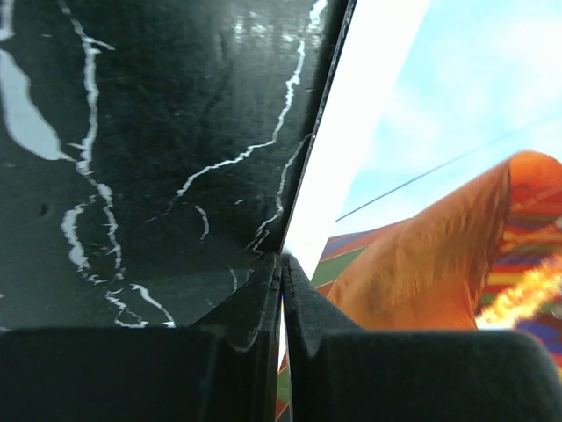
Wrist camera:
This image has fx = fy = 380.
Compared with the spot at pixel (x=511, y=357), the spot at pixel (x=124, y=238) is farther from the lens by 0.087 m.
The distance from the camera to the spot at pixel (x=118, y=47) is 0.081 m.
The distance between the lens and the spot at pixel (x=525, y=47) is 0.103 m.
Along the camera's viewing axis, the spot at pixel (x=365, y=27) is 0.092 m out.
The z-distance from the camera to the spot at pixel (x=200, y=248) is 0.132 m.
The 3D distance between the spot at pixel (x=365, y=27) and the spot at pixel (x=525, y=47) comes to 0.048 m.
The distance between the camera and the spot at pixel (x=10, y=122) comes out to 0.085 m.
